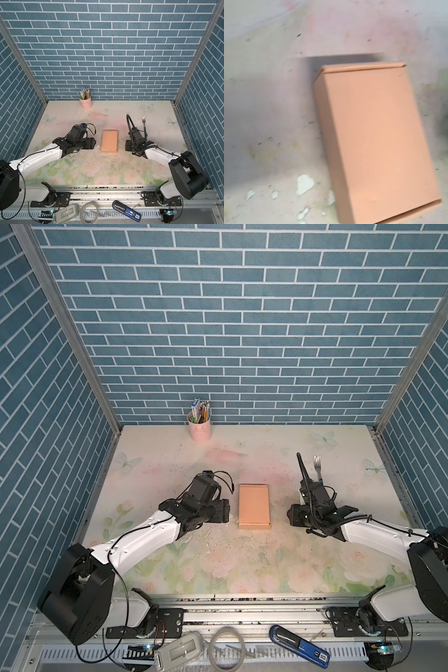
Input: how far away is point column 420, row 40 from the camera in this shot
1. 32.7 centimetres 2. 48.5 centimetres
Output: 1
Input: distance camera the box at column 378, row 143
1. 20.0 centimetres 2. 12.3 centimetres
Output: 1
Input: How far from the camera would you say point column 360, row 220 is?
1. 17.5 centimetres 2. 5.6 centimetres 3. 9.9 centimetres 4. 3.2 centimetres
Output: 1
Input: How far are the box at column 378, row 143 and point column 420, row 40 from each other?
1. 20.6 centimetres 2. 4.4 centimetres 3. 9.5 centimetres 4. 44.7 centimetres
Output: 1
